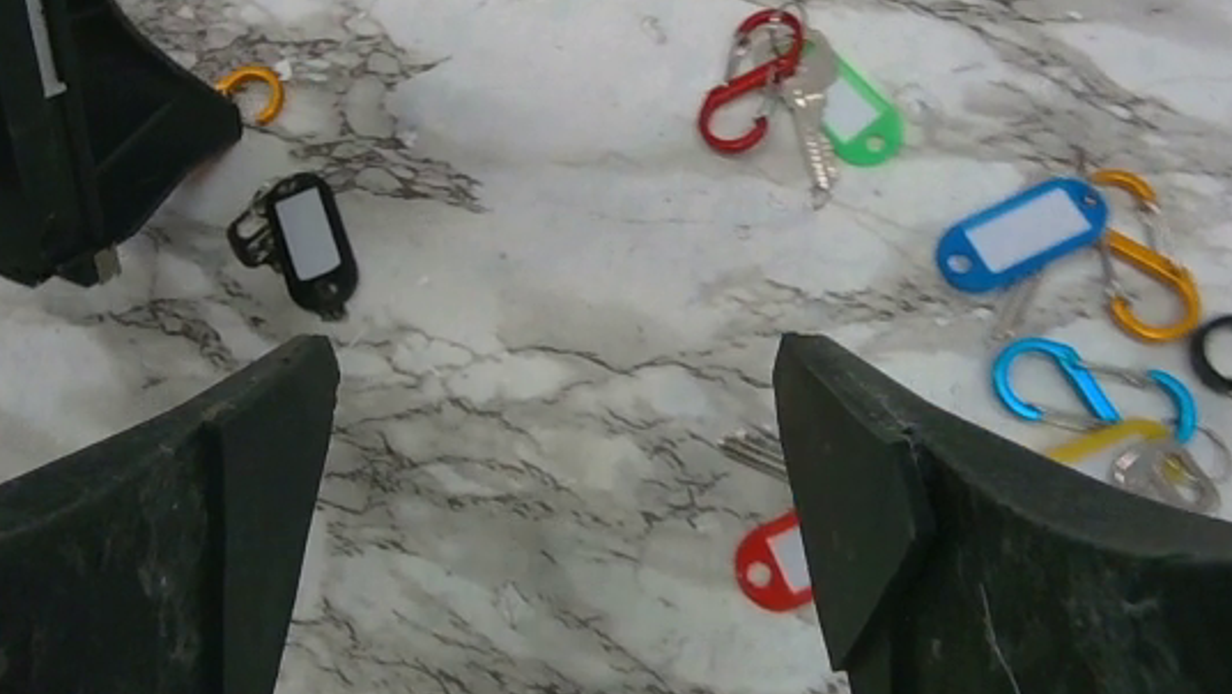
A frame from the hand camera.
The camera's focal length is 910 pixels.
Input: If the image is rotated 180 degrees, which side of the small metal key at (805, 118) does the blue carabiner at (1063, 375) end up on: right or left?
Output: left
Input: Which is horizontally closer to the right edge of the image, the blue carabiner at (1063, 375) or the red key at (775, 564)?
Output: the blue carabiner
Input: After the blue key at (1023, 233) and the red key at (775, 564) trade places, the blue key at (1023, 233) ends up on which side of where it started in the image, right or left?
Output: left
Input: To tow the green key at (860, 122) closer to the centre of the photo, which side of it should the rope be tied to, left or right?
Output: left
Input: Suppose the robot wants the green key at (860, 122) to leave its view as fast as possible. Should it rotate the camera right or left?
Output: left
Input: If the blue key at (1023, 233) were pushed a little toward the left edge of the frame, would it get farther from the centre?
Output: no
